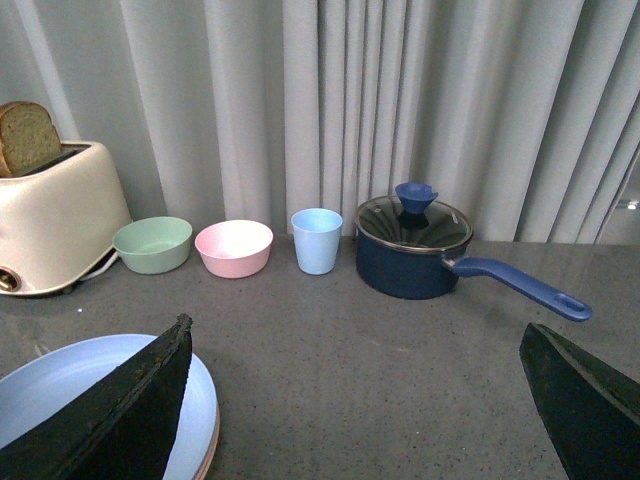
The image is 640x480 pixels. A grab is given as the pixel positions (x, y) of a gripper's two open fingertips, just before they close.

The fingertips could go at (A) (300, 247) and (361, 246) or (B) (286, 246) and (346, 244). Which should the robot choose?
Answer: B

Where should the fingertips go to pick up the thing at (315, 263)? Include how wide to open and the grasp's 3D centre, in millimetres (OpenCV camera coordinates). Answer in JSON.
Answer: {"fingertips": [[286, 247], [347, 248]], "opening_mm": 88, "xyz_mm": [-5, 5, 581]}

